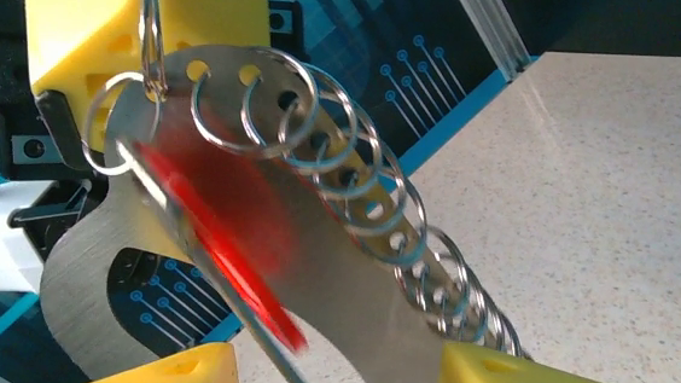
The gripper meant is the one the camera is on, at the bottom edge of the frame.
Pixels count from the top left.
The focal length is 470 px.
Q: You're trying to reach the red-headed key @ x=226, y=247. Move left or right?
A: left
